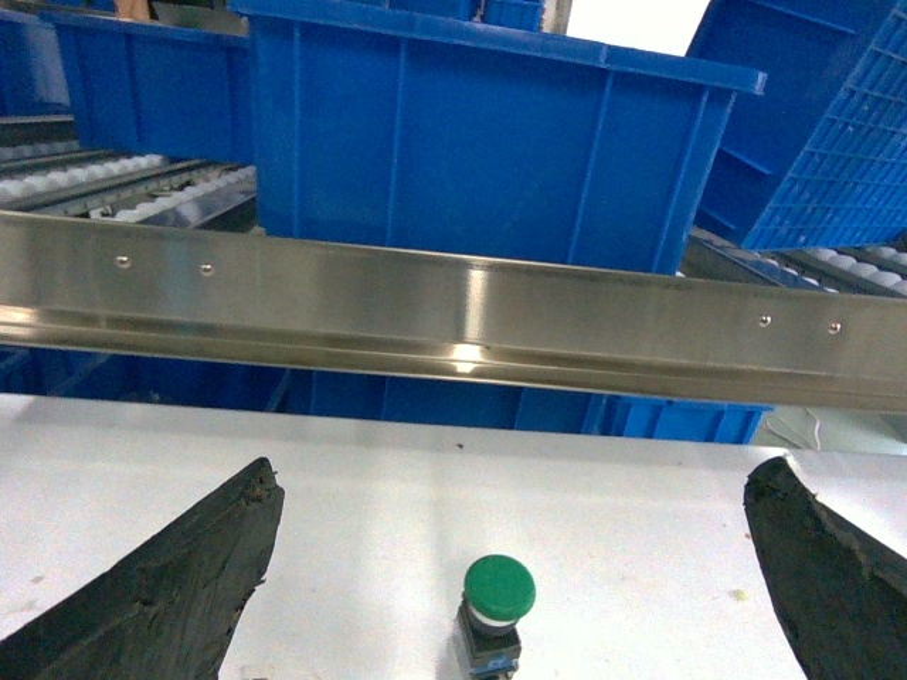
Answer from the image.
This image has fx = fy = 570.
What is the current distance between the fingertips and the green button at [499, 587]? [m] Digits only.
0.221
